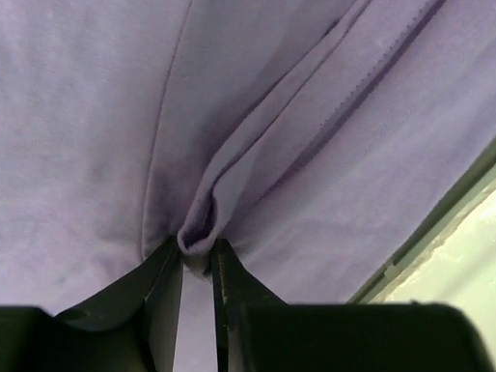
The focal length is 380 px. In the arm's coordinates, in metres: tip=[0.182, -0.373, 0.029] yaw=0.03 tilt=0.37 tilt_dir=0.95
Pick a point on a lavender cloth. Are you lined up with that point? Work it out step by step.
Lavender cloth: at (99, 112)
Going straight down, the gripper lands at: (196, 246)
Error right in the picture ≈ -0.028 m
Error up in the picture ≈ 0.054 m
Picture right, in the arm's axes = (cos(yaw), sin(yaw)) = (cos(0.03), sin(0.03)) = (1.000, 0.030)
Picture up, in the arm's axes = (-sin(yaw), cos(yaw)) = (-0.030, 1.000)
Move = error right * picture right + error up * picture up = -0.028 * (1.000, 0.030) + 0.054 * (-0.030, 1.000) = (-0.030, 0.053) m
Goal = tip + move = (0.182, -0.373) + (-0.030, 0.053) = (0.152, -0.320) m
Distance to move = sqrt((-0.030)^2 + 0.053^2) = 0.061 m
Lined up (within 0.02 m)? 0.061 >= 0.02, so no
